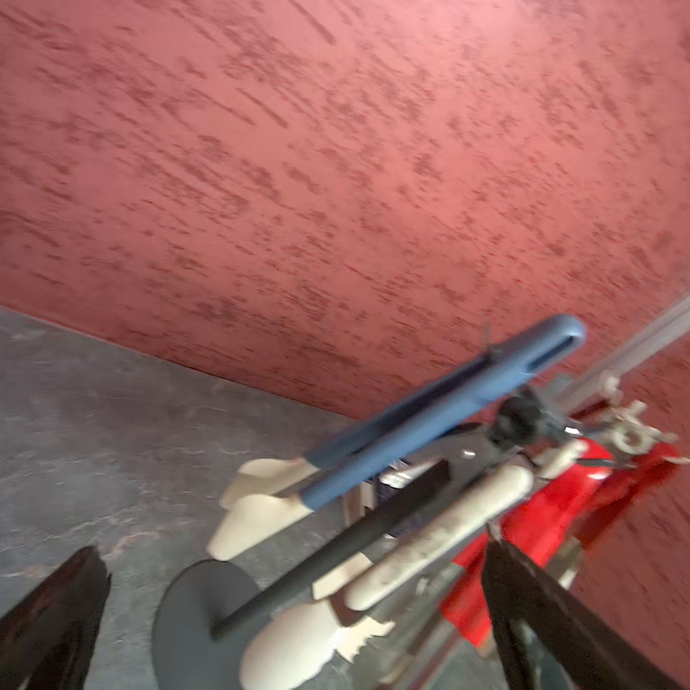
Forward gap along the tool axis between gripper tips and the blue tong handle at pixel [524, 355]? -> The blue tong handle at pixel [524, 355] is 10.0 cm ahead.
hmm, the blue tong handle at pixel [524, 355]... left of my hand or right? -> Easy: right.
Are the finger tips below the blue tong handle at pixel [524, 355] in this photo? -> Yes.
